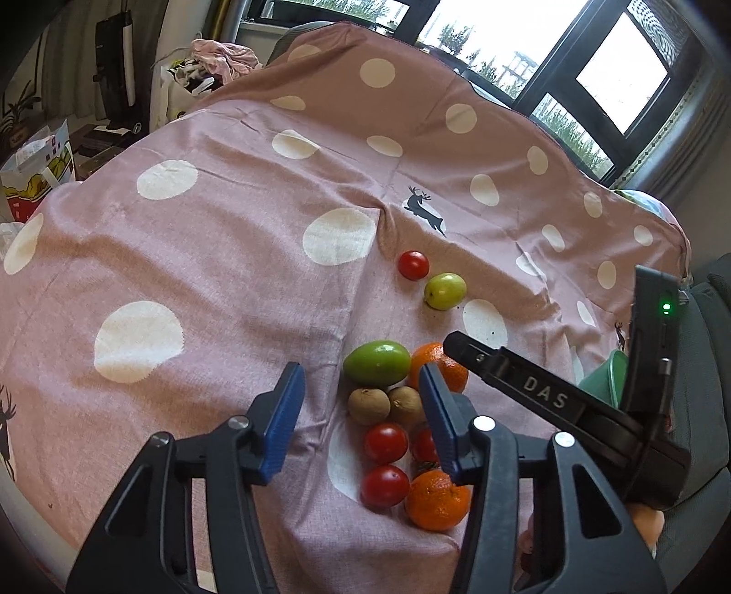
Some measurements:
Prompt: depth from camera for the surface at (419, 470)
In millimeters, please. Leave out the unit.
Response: 163

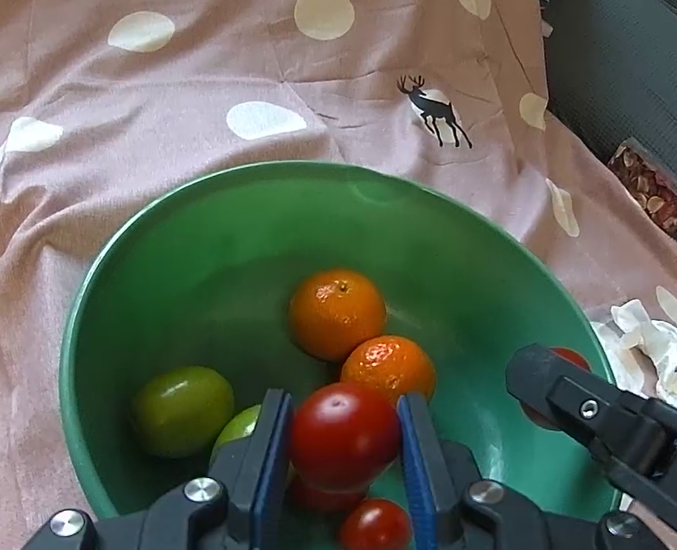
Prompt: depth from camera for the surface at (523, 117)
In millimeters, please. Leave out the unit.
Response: 518

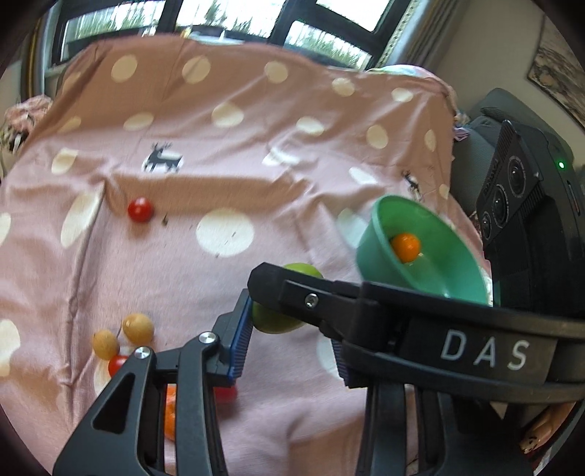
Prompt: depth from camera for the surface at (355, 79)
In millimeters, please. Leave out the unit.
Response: 520

